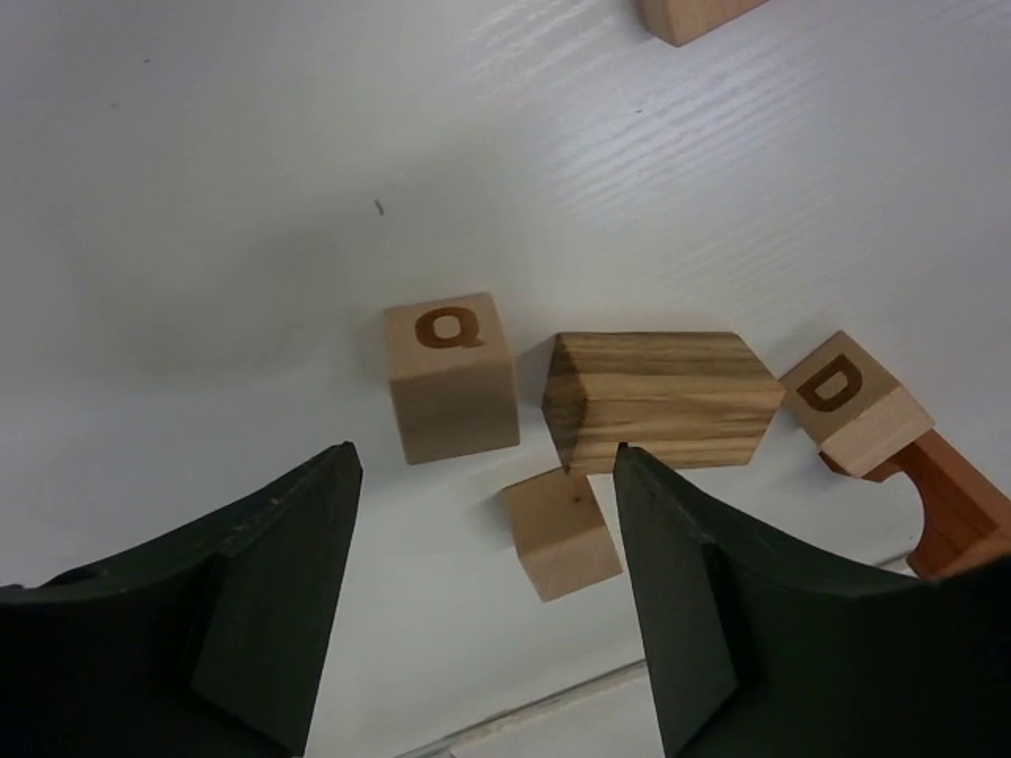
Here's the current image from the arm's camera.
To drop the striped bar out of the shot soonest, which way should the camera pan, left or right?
left
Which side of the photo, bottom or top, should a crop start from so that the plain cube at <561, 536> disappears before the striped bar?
bottom
